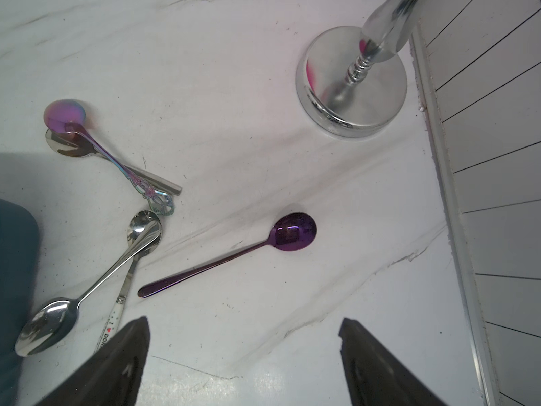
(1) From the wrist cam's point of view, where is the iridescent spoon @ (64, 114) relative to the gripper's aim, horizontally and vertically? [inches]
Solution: Shift it 8.5 in left and 2.2 in up.
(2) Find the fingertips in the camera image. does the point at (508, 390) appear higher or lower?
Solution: The point at (508, 390) is lower in the camera image.
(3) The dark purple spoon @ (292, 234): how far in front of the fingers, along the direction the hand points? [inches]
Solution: The dark purple spoon @ (292, 234) is 5.9 in ahead.
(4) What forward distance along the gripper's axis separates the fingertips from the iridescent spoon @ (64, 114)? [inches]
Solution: That'd be 8.7 in.
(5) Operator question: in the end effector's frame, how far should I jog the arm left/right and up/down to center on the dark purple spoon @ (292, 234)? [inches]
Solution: The in-plane displacement from the gripper axis to the dark purple spoon @ (292, 234) amounts to 2.0 in right and 2.1 in down.
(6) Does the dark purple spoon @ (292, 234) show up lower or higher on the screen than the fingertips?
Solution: In the picture, the dark purple spoon @ (292, 234) appears higher than the fingertips.
